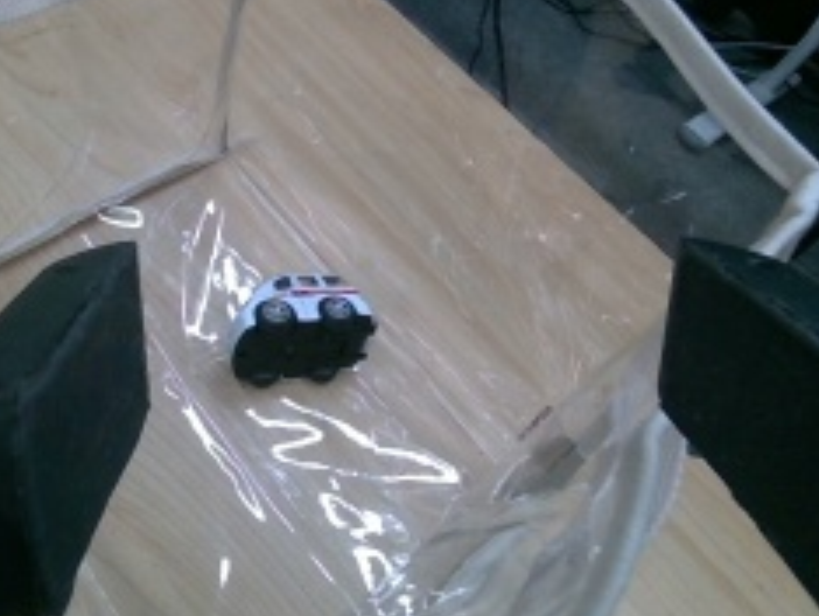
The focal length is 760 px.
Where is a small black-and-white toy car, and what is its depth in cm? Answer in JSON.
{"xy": [299, 327], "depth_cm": 32.5}
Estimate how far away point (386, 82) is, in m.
0.494
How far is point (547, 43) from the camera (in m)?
2.188
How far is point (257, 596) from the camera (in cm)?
29.3
